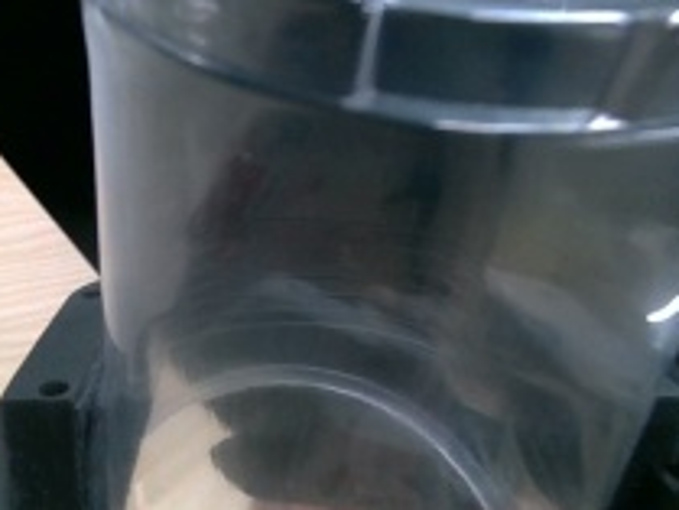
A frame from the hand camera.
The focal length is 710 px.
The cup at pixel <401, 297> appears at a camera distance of 0.059 metres.
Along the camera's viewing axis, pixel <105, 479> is 0.073 metres out.
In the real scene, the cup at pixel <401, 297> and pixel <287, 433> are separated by 0.017 metres, point to point.
